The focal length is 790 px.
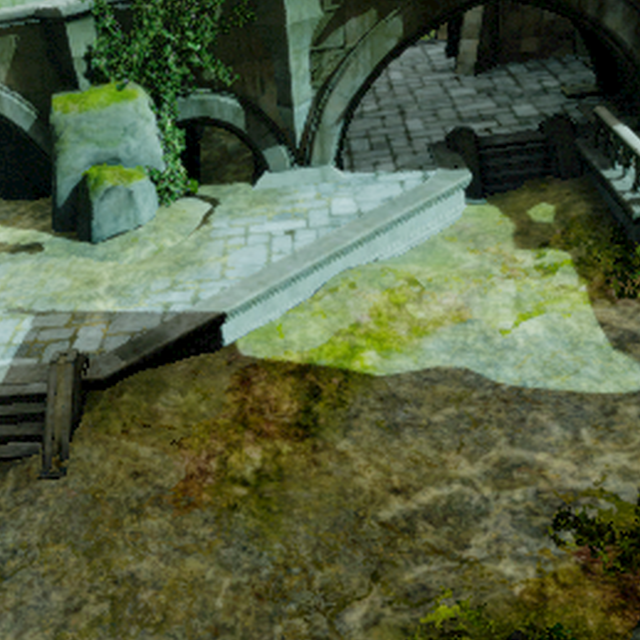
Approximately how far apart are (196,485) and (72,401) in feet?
9.19

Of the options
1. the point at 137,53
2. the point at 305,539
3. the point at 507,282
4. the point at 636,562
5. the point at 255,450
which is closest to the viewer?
the point at 636,562

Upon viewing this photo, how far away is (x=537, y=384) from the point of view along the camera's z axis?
15.2 m

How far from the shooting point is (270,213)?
19528 mm

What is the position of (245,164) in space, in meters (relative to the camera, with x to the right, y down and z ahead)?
(-2.26, -4.28, 22.62)

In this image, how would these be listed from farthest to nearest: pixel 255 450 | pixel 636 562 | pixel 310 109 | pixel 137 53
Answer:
pixel 310 109
pixel 137 53
pixel 255 450
pixel 636 562

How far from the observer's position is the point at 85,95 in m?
19.2

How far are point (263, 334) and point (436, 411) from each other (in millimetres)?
3857

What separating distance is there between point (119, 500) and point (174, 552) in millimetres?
1370

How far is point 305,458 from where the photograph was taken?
43.7ft

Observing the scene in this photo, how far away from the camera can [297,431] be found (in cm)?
1380

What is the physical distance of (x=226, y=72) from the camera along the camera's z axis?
19.7m

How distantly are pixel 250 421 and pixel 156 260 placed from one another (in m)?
5.58

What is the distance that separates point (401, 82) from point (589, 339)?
14.3 m

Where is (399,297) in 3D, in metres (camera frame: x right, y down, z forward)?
(1.50, -0.40, 17.51)

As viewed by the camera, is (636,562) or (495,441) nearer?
(636,562)

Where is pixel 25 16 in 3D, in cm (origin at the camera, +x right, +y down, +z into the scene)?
(-716, -728, 1876)

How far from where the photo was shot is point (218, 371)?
15.2m

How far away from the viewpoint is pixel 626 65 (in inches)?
807

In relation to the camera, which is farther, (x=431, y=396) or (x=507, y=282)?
(x=507, y=282)

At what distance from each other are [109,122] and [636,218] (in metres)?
11.7

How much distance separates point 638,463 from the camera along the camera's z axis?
13191 mm

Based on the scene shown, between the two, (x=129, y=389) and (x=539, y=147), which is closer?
(x=129, y=389)
